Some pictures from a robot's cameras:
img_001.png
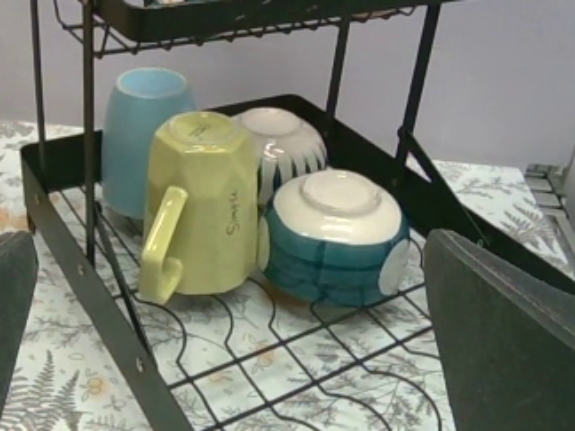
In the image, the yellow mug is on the left.
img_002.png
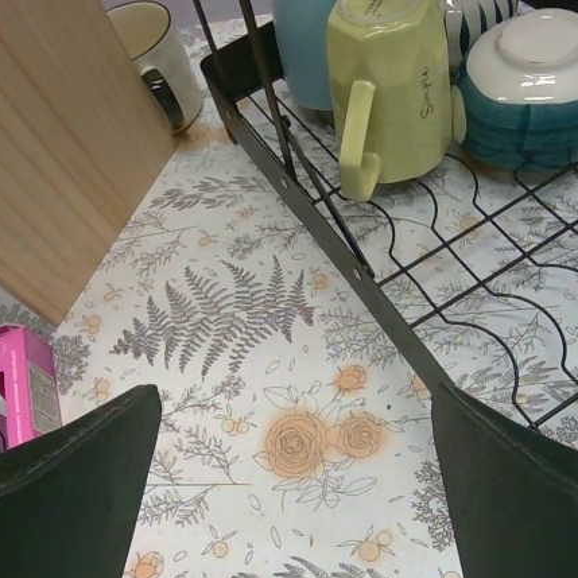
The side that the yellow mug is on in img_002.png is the right.
